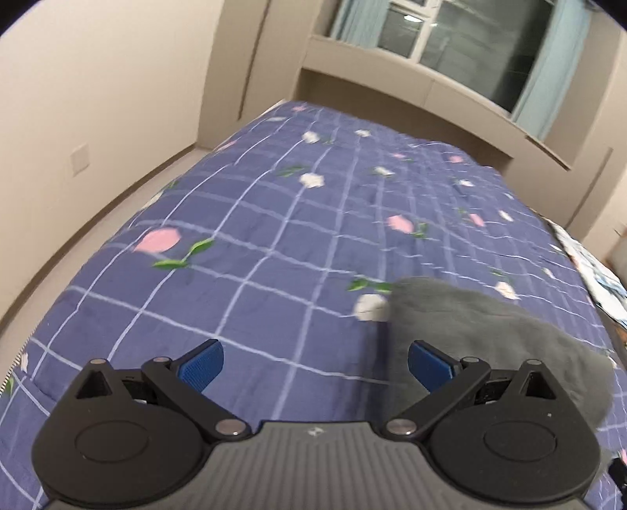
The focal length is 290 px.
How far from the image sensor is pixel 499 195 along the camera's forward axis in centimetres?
84.0

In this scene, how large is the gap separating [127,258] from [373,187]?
444mm

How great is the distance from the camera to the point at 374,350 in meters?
0.265

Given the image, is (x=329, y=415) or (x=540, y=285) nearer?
(x=329, y=415)

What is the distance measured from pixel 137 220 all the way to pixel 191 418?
1.086ft

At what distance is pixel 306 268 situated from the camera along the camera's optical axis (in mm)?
319

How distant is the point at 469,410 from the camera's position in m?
0.061

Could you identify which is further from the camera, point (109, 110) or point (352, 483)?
point (109, 110)

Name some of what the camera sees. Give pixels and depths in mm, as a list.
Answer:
- wall (98, 98): 687 mm
- towel (490, 326): 210 mm

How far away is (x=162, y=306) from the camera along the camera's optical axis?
0.222 m

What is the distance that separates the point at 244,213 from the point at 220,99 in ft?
4.946

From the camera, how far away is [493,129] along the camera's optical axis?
1319 mm

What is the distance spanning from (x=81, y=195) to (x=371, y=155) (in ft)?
3.422

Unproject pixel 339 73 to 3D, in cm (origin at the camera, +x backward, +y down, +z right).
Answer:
(-129.6, -106.3, 12.3)

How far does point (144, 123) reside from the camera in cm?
103.1

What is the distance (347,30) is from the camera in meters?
1.404

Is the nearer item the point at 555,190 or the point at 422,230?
the point at 422,230

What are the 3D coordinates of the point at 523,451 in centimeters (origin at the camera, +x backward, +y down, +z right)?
(-4.2, 3.9, 4.5)
